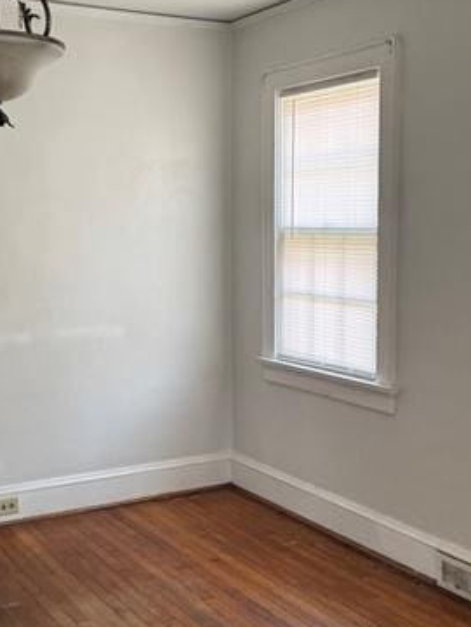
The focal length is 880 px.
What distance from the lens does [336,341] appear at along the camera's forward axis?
4.27 meters

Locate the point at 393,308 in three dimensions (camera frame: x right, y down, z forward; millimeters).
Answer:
(684, -23, 3854)

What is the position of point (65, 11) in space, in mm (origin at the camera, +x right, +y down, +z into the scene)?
(-851, -1510, 4332)

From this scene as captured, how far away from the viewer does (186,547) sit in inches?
163

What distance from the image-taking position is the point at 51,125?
435cm

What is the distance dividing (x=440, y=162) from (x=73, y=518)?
2.55m

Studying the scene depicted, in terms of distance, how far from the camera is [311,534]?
4332 millimetres

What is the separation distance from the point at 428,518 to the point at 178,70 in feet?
8.64

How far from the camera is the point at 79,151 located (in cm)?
445

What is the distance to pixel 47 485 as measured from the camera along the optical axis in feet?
14.8

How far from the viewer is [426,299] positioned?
370 centimetres

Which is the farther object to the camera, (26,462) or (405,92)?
(26,462)

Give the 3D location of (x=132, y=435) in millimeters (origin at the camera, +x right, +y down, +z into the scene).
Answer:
(-562, 664, 4769)

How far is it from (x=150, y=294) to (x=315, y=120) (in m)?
1.28

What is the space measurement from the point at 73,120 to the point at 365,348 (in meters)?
1.85

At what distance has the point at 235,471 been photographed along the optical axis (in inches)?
199

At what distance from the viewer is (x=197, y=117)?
189 inches

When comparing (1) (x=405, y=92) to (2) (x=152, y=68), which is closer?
(1) (x=405, y=92)

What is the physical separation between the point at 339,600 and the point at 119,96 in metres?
2.69

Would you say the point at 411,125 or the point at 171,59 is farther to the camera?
the point at 171,59

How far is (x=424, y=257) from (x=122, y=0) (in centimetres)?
196
